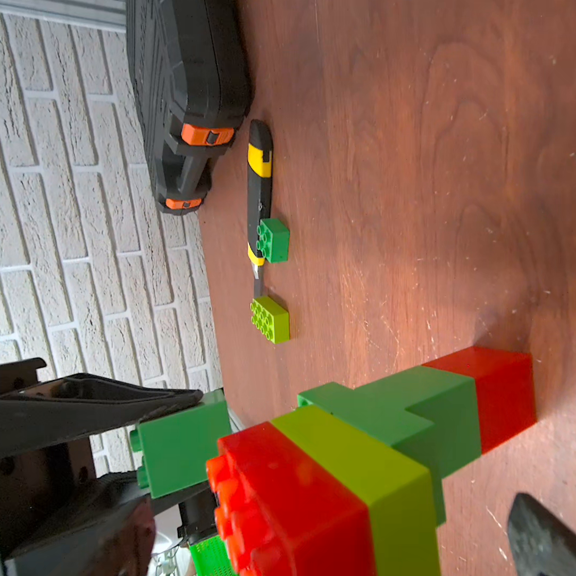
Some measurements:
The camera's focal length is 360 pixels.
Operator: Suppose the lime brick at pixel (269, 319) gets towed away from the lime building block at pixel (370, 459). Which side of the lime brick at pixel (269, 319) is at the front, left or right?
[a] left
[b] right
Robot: a
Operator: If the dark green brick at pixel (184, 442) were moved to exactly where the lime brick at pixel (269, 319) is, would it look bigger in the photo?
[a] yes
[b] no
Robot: b
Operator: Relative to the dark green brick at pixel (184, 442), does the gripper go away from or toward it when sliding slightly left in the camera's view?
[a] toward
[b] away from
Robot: a
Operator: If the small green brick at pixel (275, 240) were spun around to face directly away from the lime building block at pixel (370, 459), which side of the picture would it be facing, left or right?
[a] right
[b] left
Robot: b
